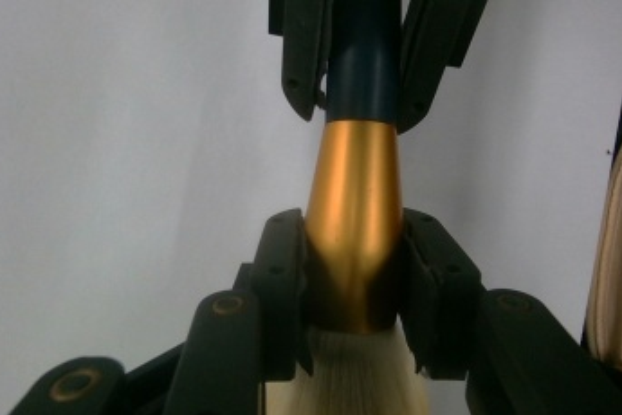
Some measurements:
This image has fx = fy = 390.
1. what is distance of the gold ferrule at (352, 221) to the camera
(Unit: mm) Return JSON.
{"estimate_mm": 75}
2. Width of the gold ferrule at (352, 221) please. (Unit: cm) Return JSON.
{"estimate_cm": 1.9}
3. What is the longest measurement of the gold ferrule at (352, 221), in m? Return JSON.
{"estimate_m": 0.041}
